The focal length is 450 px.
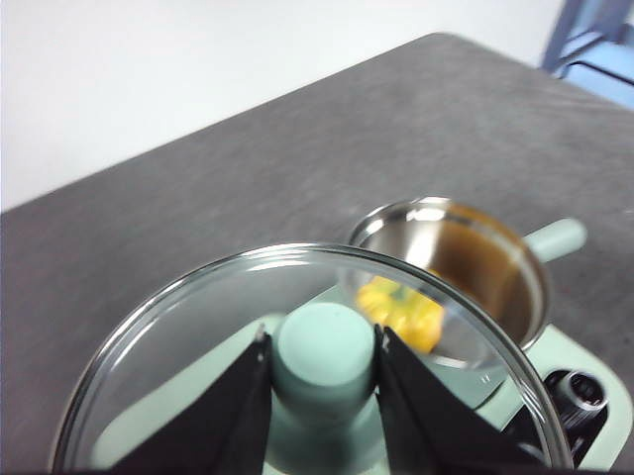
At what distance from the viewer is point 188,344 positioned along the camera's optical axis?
174 mm

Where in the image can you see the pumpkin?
(400, 312)

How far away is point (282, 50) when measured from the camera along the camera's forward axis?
0.727 m

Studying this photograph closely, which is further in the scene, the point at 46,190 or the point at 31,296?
the point at 46,190

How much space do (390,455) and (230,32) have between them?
65.7cm

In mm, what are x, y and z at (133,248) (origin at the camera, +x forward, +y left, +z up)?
(527, 223, -13)

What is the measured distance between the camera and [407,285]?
0.630ft

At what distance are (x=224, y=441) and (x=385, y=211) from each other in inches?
12.41

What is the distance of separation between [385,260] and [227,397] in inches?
4.79

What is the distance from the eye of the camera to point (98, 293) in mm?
482

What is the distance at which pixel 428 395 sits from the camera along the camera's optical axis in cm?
8.5

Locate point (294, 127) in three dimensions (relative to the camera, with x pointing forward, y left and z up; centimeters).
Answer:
(71.3, 4.7, 17.6)

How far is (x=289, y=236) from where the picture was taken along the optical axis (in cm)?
55.1

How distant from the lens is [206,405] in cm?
8.4

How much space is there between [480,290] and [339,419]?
30.0cm

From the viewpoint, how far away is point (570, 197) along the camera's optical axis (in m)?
0.623

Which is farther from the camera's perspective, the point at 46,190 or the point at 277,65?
the point at 277,65

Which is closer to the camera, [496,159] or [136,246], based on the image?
[136,246]
